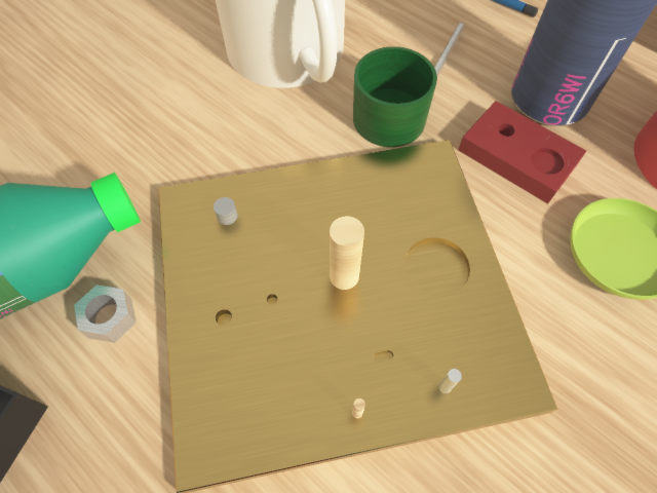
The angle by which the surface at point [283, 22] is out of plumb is 0 deg.
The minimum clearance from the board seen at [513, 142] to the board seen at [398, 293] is 6 millimetres.
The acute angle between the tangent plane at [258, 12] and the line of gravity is 0 deg.
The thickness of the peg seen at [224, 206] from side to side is 12 millimetres.
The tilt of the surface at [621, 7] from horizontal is 90 deg.
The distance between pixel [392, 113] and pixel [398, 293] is 109 millimetres.
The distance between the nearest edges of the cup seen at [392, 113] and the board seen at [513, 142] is 26 millimetres.
